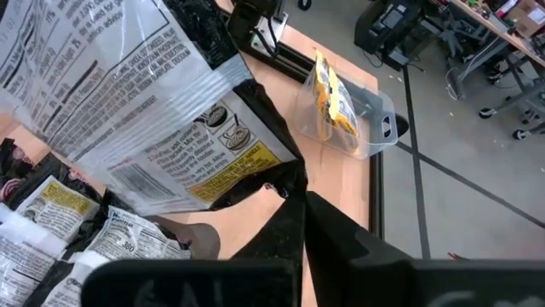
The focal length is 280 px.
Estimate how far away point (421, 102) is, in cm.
266.6
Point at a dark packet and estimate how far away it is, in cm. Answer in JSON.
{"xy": [15, 163], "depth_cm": 21.7}
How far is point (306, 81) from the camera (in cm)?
57.1
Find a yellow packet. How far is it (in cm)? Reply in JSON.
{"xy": [341, 107], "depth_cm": 49.0}
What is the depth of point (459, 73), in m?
3.242
